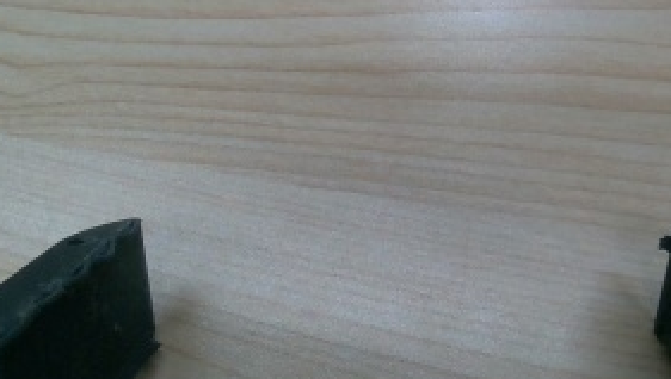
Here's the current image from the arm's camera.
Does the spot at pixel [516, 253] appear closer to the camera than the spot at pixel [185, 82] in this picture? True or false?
true
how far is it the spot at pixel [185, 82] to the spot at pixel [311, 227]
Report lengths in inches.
roughly 2.2 inches
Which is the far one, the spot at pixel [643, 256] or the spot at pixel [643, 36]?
the spot at pixel [643, 36]
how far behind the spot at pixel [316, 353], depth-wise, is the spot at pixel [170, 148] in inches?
roughly 0.9 inches
